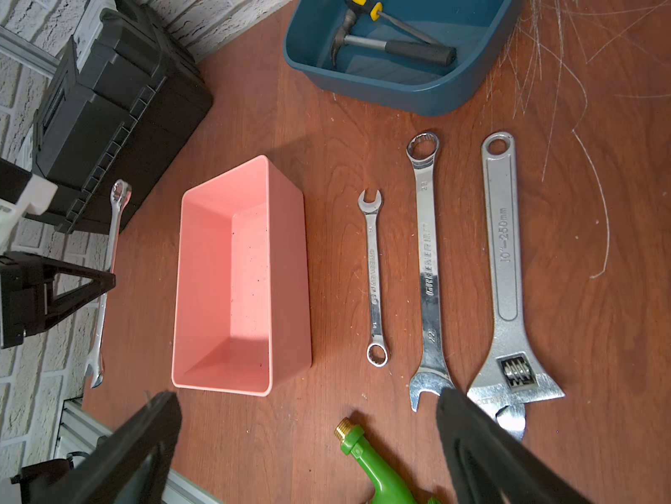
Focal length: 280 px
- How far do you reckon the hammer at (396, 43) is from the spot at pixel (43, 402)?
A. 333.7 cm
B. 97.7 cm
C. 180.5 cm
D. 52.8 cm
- B
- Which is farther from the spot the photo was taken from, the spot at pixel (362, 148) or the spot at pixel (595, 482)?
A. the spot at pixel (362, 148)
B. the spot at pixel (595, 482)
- A
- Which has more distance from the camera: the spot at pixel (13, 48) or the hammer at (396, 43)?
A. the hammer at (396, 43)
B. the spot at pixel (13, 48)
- B
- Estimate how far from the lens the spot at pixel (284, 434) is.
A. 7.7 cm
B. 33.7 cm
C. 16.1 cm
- B
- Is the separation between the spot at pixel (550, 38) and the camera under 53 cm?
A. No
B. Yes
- B
